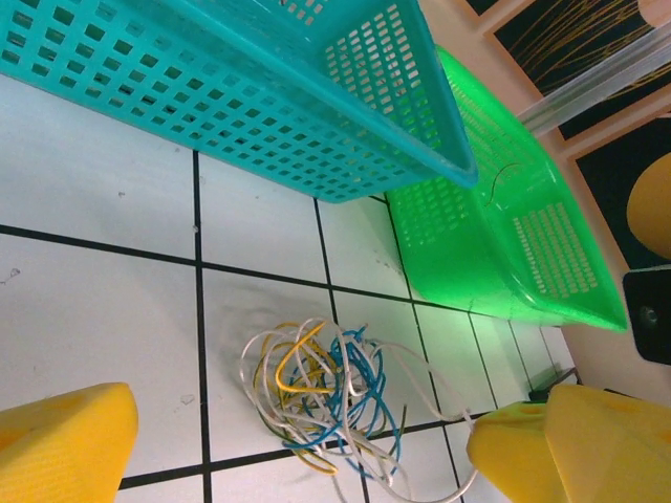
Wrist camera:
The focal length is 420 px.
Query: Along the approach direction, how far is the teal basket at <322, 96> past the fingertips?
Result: 4.8 inches ahead.
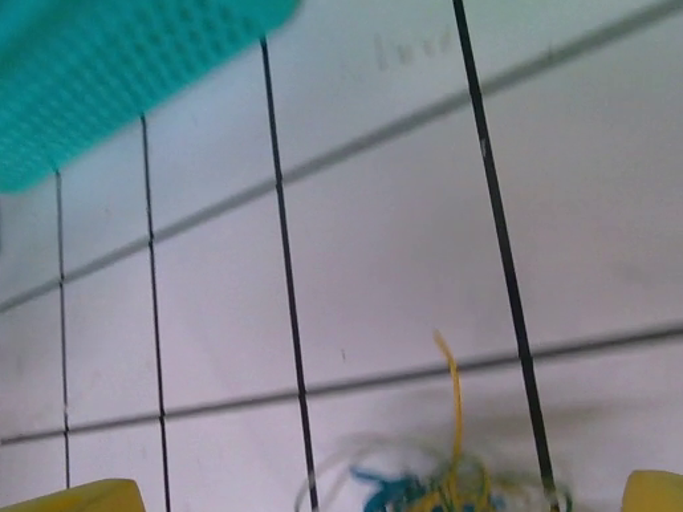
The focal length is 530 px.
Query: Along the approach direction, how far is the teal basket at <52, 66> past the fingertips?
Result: 7.3 inches ahead.
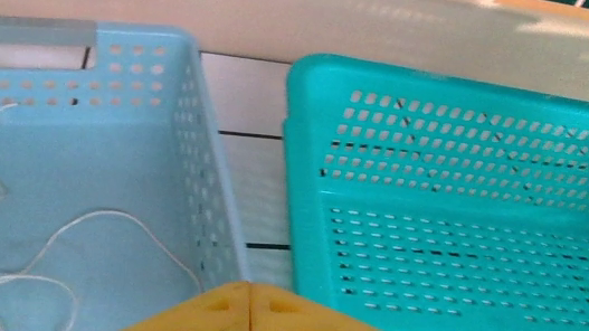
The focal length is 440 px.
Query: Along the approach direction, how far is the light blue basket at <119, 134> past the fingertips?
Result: 9.2 inches ahead.
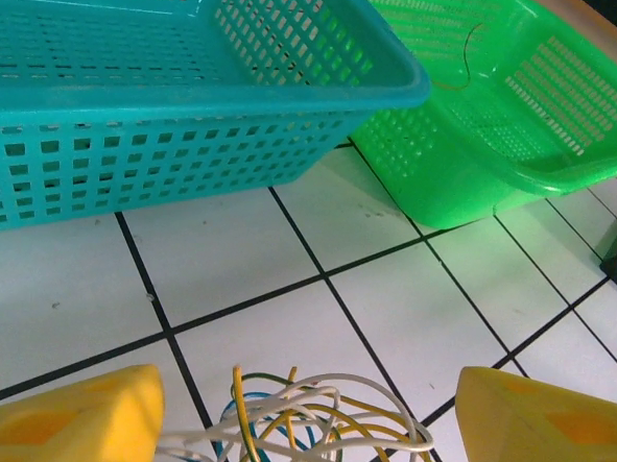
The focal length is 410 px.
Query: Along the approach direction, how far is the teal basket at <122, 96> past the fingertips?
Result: 2.6 inches ahead.
